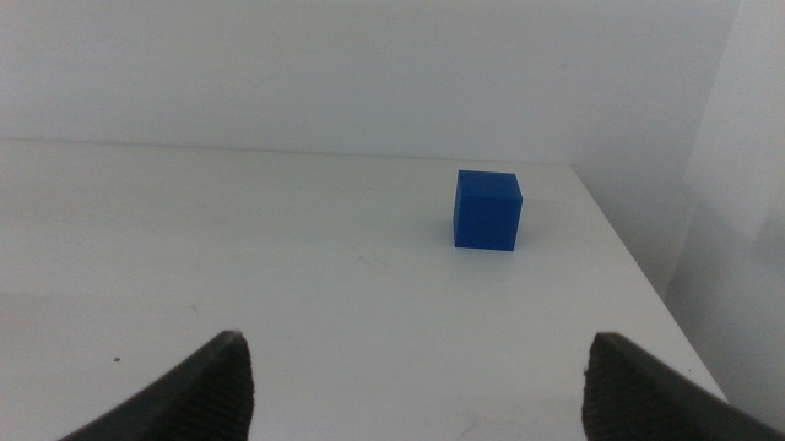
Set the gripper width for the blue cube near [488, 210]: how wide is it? 53 mm
